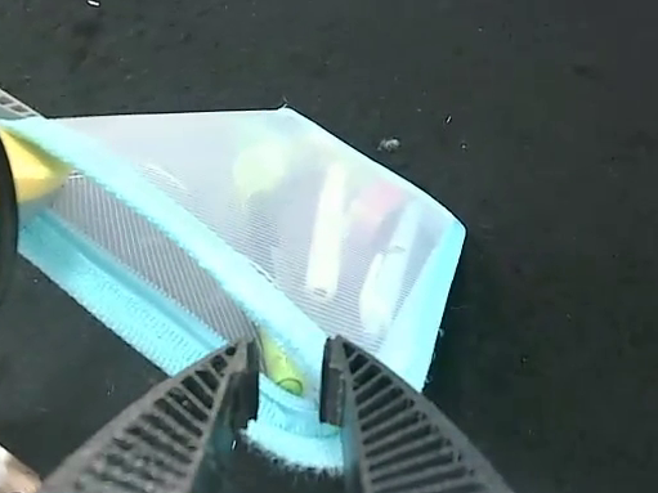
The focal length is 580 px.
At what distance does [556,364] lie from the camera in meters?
0.29

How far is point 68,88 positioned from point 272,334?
0.28 meters

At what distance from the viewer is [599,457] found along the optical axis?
27.4 centimetres

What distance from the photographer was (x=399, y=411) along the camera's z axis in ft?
0.35

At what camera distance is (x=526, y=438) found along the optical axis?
278 mm

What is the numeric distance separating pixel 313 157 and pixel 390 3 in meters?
0.13

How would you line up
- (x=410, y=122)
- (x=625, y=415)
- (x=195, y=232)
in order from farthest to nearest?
(x=410, y=122)
(x=625, y=415)
(x=195, y=232)

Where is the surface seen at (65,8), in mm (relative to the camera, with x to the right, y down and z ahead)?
(-172, -155, 377)

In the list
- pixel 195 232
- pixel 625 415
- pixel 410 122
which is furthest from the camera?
pixel 410 122

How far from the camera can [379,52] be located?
1.162 feet

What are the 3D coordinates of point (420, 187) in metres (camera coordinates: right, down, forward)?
(0.050, -0.032, 0.323)

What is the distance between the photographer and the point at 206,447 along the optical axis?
94 mm

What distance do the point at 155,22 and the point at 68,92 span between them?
0.230 feet

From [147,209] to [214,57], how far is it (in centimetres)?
24.0

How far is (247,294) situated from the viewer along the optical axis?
148mm

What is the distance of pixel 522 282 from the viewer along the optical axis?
304mm

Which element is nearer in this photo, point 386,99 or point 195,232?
point 195,232

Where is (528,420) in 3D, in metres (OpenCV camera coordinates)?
(0.094, 0.082, 0.281)

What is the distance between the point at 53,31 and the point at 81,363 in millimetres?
218

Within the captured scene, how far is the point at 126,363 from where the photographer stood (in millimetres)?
296

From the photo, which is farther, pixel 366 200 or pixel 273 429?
pixel 366 200

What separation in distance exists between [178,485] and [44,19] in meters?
0.38
